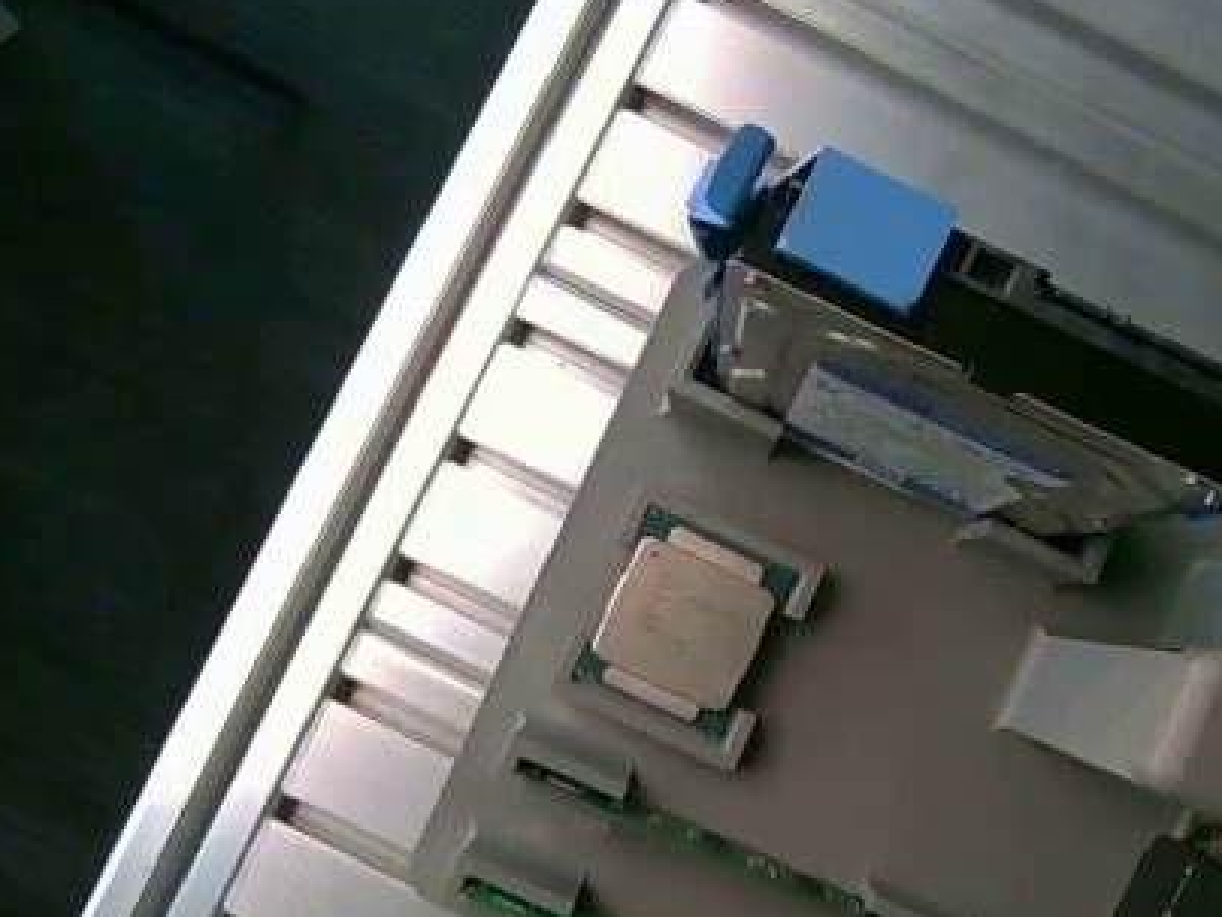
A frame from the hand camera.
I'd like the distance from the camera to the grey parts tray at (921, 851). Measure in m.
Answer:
0.354
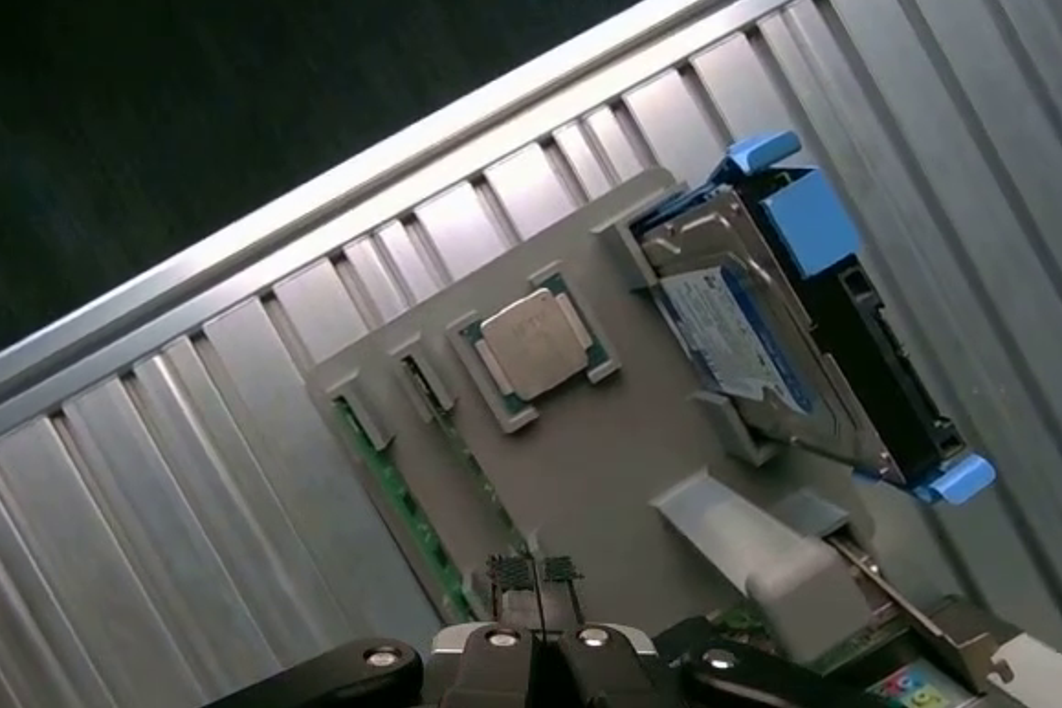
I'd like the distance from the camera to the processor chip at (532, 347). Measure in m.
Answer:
0.340
